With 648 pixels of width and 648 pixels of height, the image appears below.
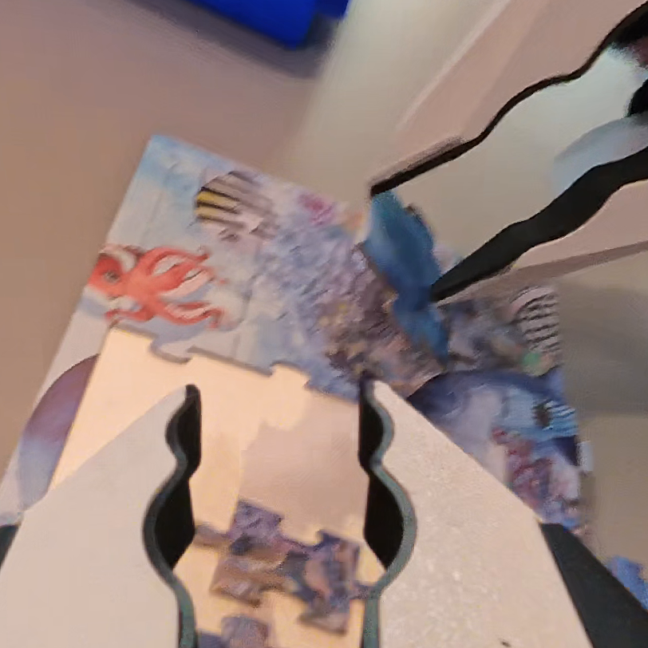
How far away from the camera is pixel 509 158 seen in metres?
0.433

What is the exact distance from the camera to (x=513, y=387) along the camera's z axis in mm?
299

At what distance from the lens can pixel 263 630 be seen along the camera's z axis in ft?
0.602

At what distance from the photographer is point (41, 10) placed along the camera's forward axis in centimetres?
34.8

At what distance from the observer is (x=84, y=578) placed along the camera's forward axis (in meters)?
0.076

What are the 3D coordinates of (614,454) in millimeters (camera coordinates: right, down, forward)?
(133, 64, 298)

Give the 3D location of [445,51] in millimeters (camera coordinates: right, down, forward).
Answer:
(80, -173, 491)

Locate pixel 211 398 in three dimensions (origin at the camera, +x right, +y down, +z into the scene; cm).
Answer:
(-4.2, 3.0, 23.4)

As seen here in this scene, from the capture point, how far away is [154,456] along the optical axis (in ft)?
0.340

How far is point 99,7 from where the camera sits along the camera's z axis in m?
0.368

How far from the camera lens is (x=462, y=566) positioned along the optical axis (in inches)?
3.23

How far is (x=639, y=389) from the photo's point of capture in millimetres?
335
